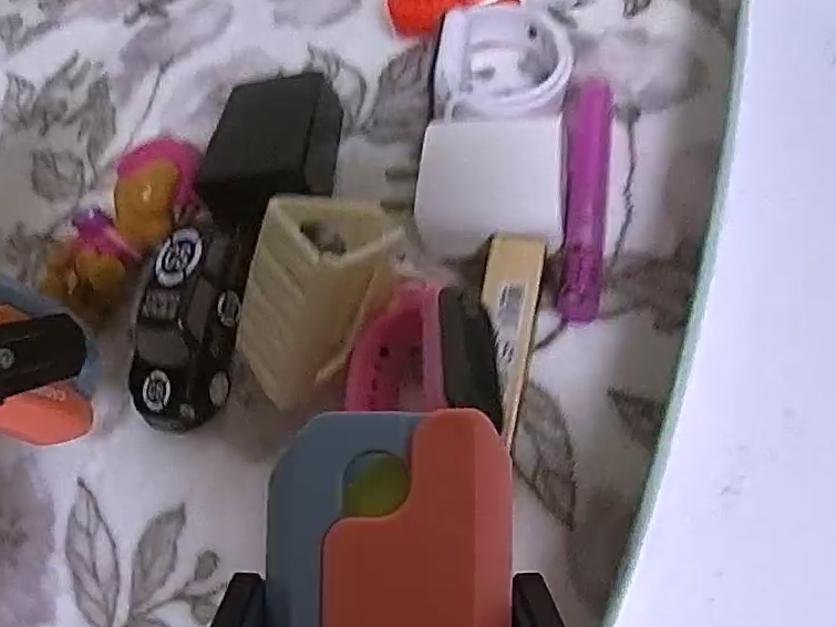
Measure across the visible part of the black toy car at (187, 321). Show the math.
True size ≈ 7.0 cm
Edges: (172, 431), (203, 218)
Apparent size = √((203 - 172)² + (431 - 218)²) = 215 px
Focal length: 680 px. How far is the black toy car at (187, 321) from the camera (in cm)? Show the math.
Distance from the camera = focal length · true size / apparent size = 680 · 7.0 / 215 = 22.1 cm
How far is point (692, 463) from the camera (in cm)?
16.5
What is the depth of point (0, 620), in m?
0.219
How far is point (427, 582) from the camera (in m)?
0.103
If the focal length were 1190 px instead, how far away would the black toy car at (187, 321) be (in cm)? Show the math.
Distance from the camera = focal length · true size / apparent size = 1190 · 7.0 / 215 = 38.7 cm
